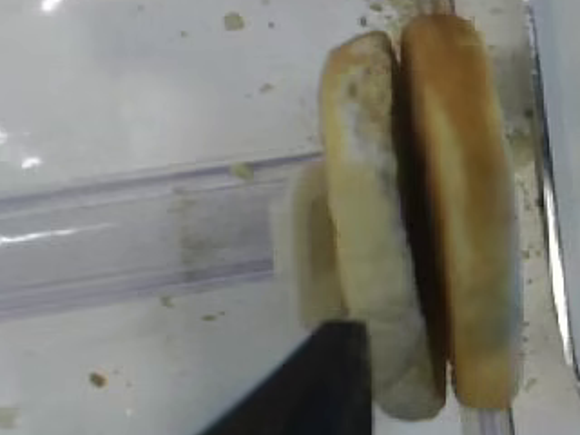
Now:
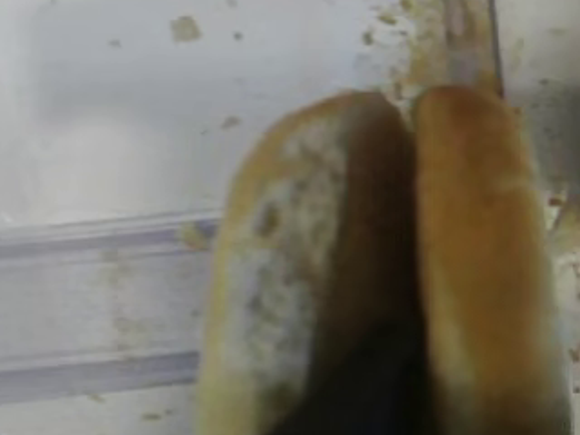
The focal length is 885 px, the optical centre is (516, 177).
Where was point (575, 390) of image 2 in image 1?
[528, 282]
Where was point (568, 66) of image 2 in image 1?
[505, 34]
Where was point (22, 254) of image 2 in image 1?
[114, 193]
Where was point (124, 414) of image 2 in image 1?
[189, 315]
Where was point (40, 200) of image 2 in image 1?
[128, 151]
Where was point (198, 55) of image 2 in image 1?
[241, 38]
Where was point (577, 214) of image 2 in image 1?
[521, 143]
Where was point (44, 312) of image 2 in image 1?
[129, 237]
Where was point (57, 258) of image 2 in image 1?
[139, 194]
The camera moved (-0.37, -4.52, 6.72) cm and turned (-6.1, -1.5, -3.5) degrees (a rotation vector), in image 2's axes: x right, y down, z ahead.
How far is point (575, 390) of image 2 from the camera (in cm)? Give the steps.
In image 1: (528, 282)
Lens distortion: small
Without the rotation = (528, 282) rotated by (6.1, 1.5, 3.5) degrees = (548, 189)
Shift in y = 189 - 390 = -201 px
Pixels from centre = 189 - 177 = 12 px
Depth = (focal length * move down - pixels from centre * move ahead) / shift = (885 * (-4.52) - 12 * 6.72) / (-201) = (-4000.2 - 80.64) / (-201) = -4080.84 / (-201) = 20.3 cm
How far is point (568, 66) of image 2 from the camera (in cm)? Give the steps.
In image 1: (505, 34)
Lens distortion: small
Without the rotation = (505, 34) rotated by (6.1, 1.5, 3.5) degrees = (540, -64)
Shift in y = -64 - 66 = -130 px
Pixels from centre = -64 - 177 = -241 px
Depth = (focal length * move down - pixels from centre * move ahead) / shift = (885 * (-4.52) - (-241) * 6.72) / (-130) = (-4000.2 - (-1619.52)) / (-130) = -2380.68 / (-130) = 18.3 cm
